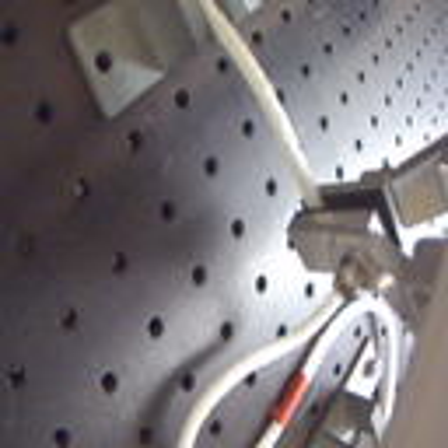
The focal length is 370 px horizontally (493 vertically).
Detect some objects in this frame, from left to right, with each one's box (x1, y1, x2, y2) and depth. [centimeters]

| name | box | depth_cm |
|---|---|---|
| white cable | [203, 0, 322, 206] | 11.5 |
| white cable | [256, 298, 399, 448] | 21.6 |

